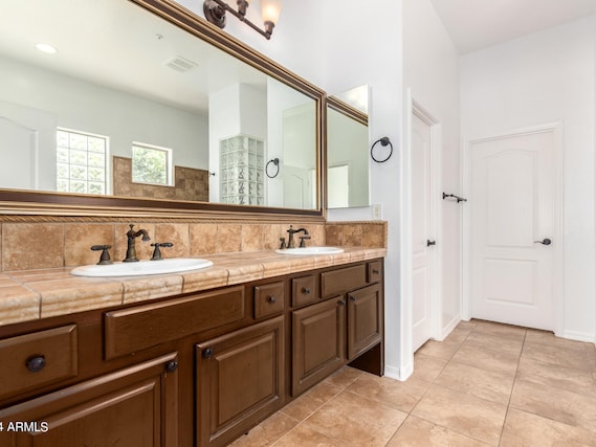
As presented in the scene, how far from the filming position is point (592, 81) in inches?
112

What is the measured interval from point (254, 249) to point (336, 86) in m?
1.53

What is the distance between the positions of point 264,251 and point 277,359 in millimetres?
750

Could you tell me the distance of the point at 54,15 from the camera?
50.2 inches

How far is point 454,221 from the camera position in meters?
3.38

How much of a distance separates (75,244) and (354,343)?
59.8 inches

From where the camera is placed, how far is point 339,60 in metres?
2.56

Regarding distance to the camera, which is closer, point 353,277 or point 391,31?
point 353,277

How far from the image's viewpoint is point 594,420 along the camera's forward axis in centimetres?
167

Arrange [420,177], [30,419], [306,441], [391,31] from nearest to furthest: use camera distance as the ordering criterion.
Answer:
[30,419] < [306,441] < [391,31] < [420,177]

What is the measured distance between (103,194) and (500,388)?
2.57 metres

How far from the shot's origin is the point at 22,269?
118 centimetres

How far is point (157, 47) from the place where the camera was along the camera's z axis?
1.55 m

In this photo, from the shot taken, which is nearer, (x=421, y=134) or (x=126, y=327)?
(x=126, y=327)

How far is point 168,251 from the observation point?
62.1 inches

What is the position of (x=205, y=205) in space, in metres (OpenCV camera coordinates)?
(-0.51, -0.10, 1.75)

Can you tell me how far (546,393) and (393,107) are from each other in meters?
2.15

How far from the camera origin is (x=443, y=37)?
3.06 meters

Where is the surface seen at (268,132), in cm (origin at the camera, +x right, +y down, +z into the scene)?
(-20, -63, 217)

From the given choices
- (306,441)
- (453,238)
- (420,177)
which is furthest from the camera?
(453,238)

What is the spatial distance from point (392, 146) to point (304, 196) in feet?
2.45

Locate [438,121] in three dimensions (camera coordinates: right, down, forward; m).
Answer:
(1.33, -0.96, 2.93)

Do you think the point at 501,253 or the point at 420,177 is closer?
the point at 420,177
